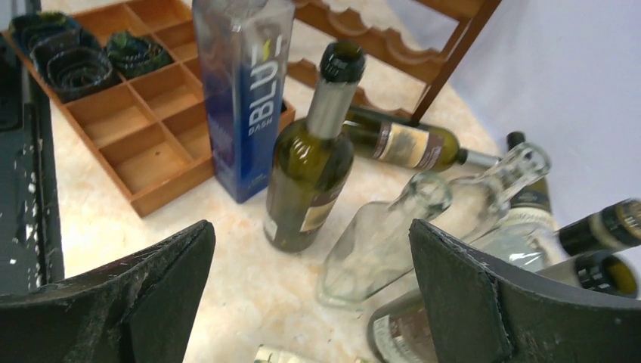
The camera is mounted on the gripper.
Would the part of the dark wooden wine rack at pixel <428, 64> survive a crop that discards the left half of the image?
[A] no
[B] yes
[B] yes
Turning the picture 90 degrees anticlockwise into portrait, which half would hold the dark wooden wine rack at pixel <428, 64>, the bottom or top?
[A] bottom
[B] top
[B] top
